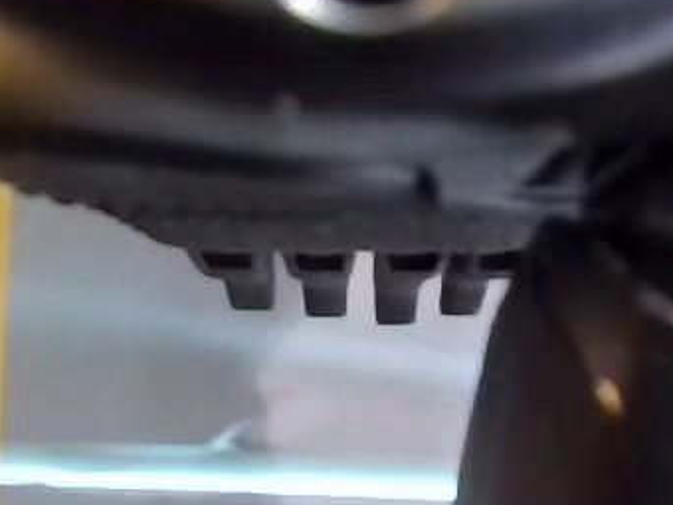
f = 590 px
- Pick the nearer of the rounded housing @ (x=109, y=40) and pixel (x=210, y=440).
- the rounded housing @ (x=109, y=40)
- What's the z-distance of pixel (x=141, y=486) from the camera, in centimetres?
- 13.6 cm
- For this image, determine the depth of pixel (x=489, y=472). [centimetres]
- 5.7 cm
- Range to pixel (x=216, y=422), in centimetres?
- 14.0 cm
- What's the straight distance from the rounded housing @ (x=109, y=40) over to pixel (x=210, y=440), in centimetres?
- 10.9 cm
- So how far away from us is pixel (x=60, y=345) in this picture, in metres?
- 0.131 m
